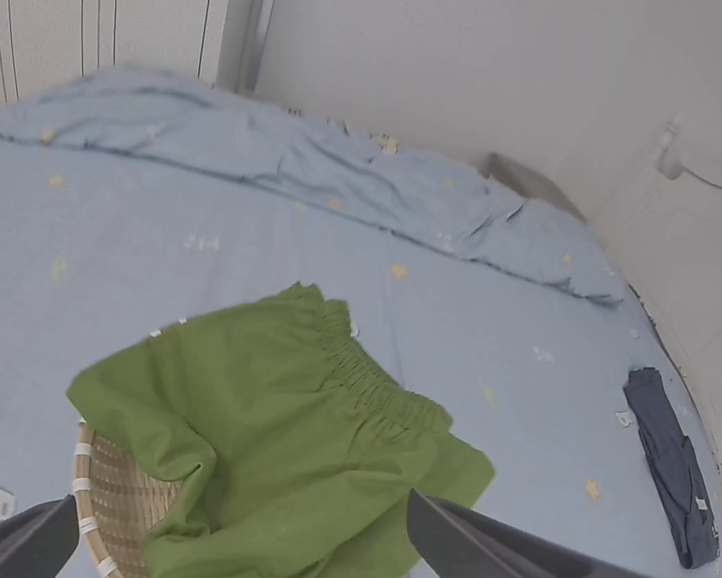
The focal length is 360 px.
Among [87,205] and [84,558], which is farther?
[87,205]

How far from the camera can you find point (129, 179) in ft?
1.730

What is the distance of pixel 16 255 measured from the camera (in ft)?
1.070

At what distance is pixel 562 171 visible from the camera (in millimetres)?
1811

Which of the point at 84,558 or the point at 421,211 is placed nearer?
the point at 84,558

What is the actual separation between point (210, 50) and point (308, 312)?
1.022 meters

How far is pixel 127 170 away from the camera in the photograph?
544 millimetres

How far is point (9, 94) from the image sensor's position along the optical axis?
787mm

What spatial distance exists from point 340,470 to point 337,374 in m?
0.081

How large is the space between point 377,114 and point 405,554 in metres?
1.669

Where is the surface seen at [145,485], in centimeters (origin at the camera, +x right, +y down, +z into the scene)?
(-16.5, 16.1, 22.8)

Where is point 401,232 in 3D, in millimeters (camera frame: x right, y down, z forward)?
(81, -110, 722)

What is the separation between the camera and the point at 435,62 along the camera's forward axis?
1.453 metres

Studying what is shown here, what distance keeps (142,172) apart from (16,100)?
37.51 inches

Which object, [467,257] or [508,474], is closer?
[508,474]

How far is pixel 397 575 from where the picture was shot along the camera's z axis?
207mm

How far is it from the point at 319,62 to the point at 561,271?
1217 millimetres

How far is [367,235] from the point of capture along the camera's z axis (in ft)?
2.199

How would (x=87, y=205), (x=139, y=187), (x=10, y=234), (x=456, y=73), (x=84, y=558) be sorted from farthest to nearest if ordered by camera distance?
(x=456, y=73), (x=139, y=187), (x=87, y=205), (x=10, y=234), (x=84, y=558)

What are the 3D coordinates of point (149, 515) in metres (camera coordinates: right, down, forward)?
(-0.155, 0.179, 0.213)

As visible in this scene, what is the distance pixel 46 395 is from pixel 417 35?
170.0 cm

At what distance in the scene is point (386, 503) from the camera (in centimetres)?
23.1

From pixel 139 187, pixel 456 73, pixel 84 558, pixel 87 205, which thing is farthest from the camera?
pixel 456 73
